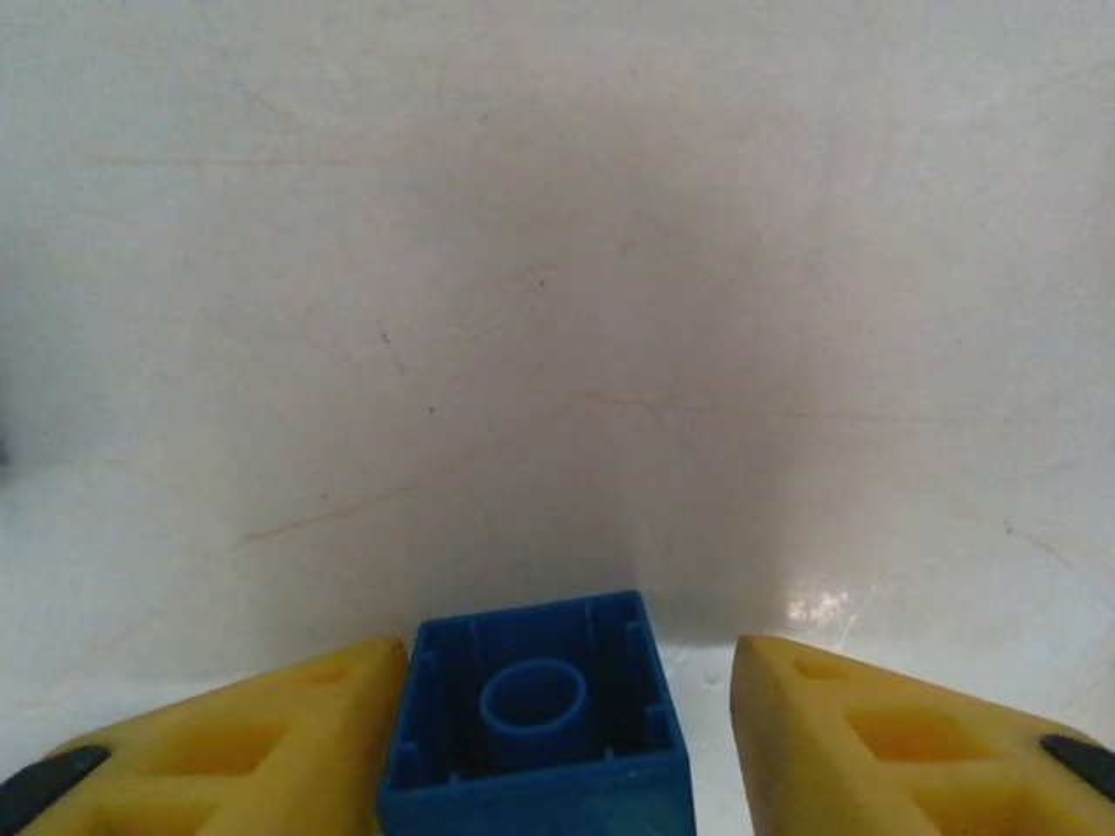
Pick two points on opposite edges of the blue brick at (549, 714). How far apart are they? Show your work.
Physical span ≈ 3.1 cm
Edges: (399, 714), (675, 714)
Apparent span = 675 − 399 = 276 px
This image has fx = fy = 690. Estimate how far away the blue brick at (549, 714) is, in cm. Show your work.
Depth = focal length × physical span ÷ apparent span = 690 × 3.1 ÷ 276 = 7.8 cm
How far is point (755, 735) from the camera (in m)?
0.084
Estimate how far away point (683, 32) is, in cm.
7.7
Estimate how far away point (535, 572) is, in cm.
9.5
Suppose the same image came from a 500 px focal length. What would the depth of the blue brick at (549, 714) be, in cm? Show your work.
Depth = focal length × physical span ÷ apparent span = 500 × 3.1 ÷ 276 = 5.6 cm
